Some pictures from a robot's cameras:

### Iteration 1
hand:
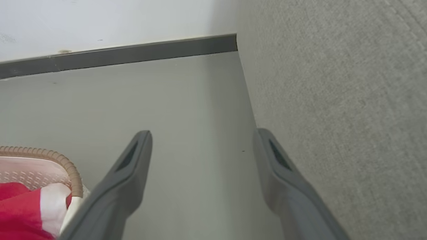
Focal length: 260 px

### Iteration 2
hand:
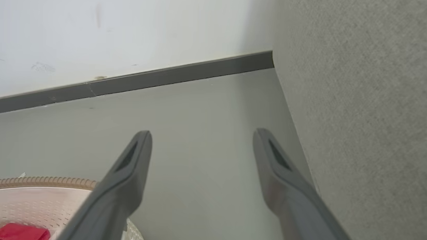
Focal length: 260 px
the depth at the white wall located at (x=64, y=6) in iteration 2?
About 15.7 inches
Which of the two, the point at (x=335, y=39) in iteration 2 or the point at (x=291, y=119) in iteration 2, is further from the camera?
The point at (x=291, y=119) in iteration 2
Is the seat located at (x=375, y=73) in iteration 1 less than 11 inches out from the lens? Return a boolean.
True
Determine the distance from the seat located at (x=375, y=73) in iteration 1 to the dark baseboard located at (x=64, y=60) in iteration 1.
About 22.3 inches
